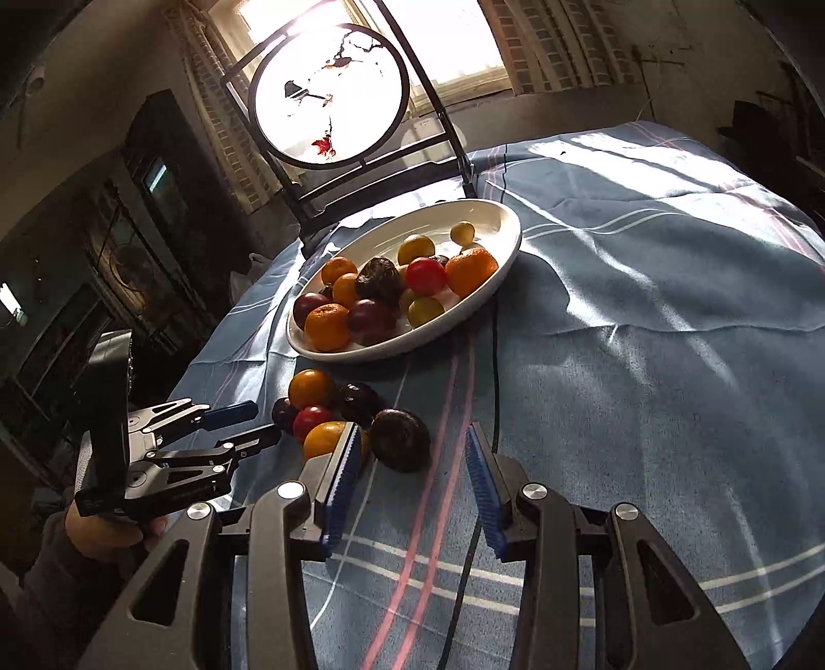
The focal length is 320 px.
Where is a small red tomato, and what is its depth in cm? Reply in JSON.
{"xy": [425, 278], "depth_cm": 23.8}
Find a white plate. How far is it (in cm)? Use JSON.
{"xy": [496, 224], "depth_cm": 30.5}
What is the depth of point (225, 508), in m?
0.212
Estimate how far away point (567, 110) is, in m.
0.743
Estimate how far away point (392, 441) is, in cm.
16.9
